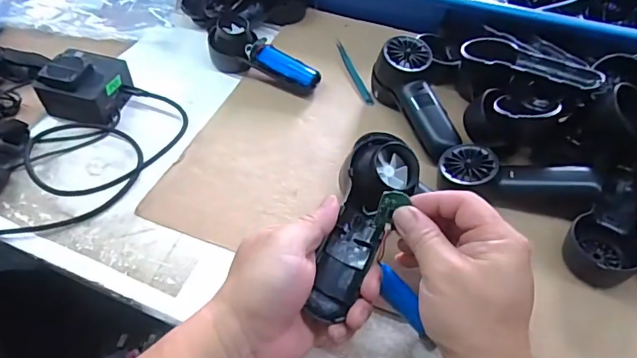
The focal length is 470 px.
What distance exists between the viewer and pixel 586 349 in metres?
0.384

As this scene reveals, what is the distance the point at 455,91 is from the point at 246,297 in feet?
1.337

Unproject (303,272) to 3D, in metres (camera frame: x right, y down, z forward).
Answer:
(-0.010, 0.062, 0.313)

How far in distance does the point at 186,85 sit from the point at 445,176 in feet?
1.106

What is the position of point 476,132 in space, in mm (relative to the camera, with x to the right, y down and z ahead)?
(166, -49, 490)

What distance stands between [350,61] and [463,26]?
15.6 cm

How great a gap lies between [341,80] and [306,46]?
8.5cm

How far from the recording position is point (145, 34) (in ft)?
2.083

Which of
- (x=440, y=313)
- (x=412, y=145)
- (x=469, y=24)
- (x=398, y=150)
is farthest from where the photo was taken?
(x=469, y=24)

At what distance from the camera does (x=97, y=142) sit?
51.4cm

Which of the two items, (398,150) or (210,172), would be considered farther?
(210,172)

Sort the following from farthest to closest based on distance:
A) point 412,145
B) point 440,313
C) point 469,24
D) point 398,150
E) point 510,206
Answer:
point 469,24 > point 412,145 > point 510,206 > point 398,150 > point 440,313

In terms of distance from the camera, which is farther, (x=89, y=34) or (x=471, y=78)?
(x=89, y=34)

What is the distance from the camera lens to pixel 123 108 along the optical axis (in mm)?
551

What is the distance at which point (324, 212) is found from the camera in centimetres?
34.5

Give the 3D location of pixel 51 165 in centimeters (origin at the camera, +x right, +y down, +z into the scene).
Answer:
(-28.1, -1.4, 49.2)

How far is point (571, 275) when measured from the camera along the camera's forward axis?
1.389ft

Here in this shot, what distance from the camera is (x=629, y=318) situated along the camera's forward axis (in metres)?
0.404

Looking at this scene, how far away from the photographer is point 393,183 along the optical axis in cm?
36.8

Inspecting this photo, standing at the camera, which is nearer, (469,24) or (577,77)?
(577,77)

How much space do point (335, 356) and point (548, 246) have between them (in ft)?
0.750

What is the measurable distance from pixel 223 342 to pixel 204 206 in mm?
193

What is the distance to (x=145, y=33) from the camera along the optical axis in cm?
63.5
